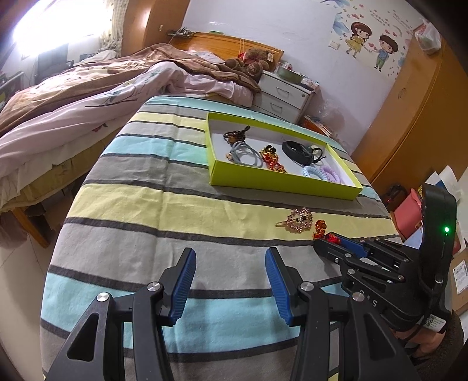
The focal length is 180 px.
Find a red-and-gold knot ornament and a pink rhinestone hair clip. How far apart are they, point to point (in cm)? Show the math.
Red-and-gold knot ornament: at (320, 227), depth: about 20.0 cm
Pink rhinestone hair clip: at (298, 221), depth: about 20.1 cm
Offset in the image plane: about 3.1 cm
Depth offset = 20.1 - 20.0 = 0.1 cm
Total distance = sqrt(offset in the image plane^2 + depth offset^2) = sqrt(3.1^2 + 0.1^2) = 3.1 cm
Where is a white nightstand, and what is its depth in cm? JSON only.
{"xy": [284, 94], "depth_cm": 110.6}
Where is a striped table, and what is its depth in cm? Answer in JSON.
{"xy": [146, 211], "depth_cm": 15.4}
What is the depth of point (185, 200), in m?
0.179
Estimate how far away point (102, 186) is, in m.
0.153
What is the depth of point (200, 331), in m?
0.106
